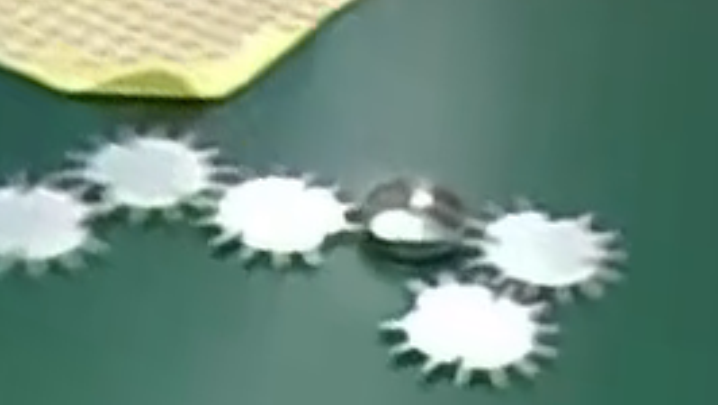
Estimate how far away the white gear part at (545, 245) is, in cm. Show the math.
Edge pixels: (469, 239), (622, 260)
True span ≈ 4.3 cm
Span in the image = √((622 − 469)² + (260 − 239)²) = 154 px
Focal length ≈ 1810 px
Distance from the camera = focal length × true span / span in the image = 1810 × 4.3 / 154 = 50.5 cm
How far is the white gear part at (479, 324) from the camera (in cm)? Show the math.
Edge pixels: (383, 321), (551, 359)
True span ≈ 4.6 cm
Span in the image = √((551 − 383)² + (359 − 321)²) = 172 px
Distance from the camera = focal length × true span / span in the image = 1810 × 4.6 / 172 = 48.4 cm
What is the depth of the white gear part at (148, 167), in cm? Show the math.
Edge pixels: (73, 174), (224, 168)
True span ≈ 4.3 cm
Span in the image = √((224 − 73)² + (174 − 168)²) = 151 px
Distance from the camera = focal length × true span / span in the image = 1810 × 4.3 / 151 = 51.5 cm
